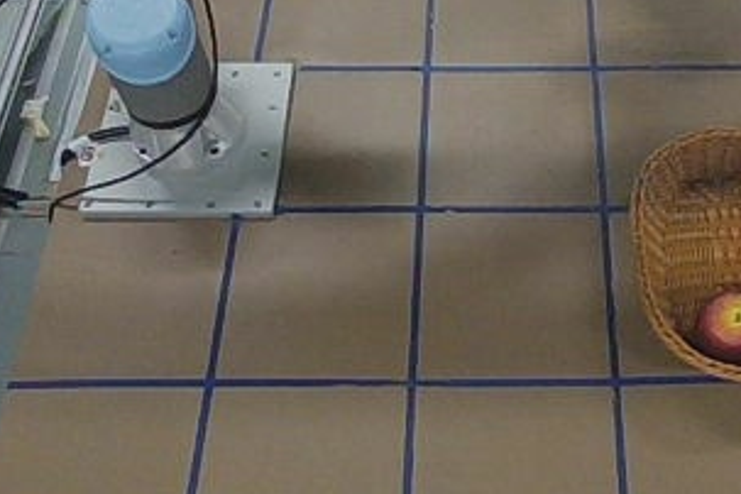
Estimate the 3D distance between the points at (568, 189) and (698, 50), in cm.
31.0
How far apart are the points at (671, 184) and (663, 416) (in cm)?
30.6
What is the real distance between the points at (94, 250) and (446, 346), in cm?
47.2
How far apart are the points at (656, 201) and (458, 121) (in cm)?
30.6
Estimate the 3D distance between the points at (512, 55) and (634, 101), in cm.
19.2
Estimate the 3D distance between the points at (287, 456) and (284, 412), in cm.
5.2
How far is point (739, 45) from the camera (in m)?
1.308
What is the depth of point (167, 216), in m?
1.177
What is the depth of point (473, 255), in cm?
114.6
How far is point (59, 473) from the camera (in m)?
1.009
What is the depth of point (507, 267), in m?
1.137
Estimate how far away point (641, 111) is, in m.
1.258
